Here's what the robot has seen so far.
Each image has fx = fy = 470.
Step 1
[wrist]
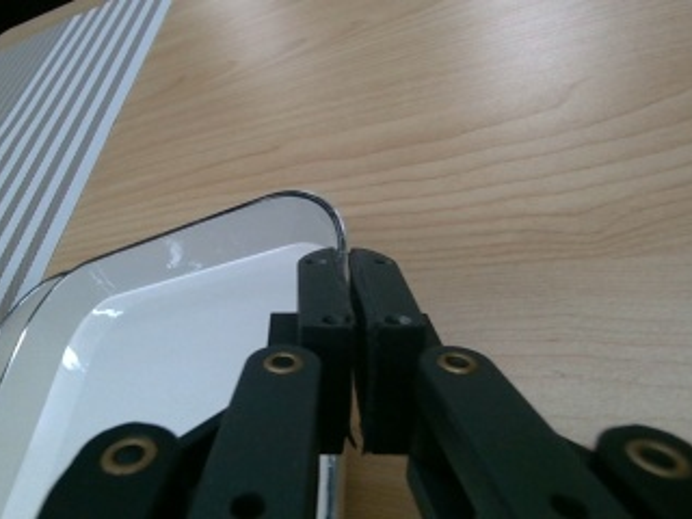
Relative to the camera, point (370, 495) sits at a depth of 133mm.
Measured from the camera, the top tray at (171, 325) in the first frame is 182mm away.
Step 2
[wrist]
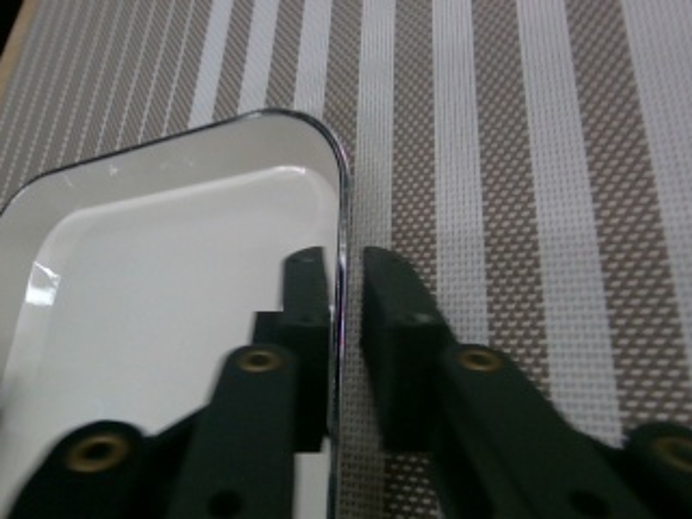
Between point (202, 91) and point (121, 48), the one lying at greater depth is point (121, 48).
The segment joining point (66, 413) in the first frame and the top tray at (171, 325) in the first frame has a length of 57mm.
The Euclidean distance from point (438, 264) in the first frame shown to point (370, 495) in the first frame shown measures 78mm.
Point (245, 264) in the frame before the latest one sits 182mm from the camera.
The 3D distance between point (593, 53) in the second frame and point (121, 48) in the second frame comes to 193mm.
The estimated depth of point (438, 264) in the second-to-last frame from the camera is 169mm.
